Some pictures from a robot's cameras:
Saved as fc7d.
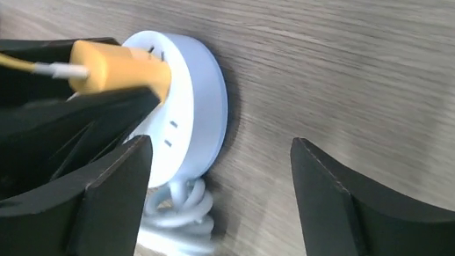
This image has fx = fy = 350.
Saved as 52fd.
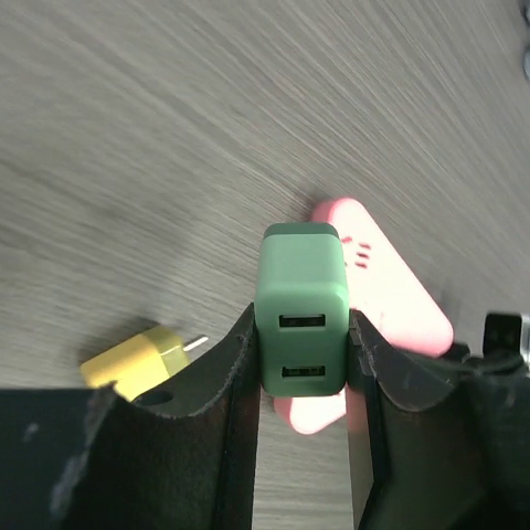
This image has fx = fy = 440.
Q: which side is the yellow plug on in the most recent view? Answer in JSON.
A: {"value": "left"}
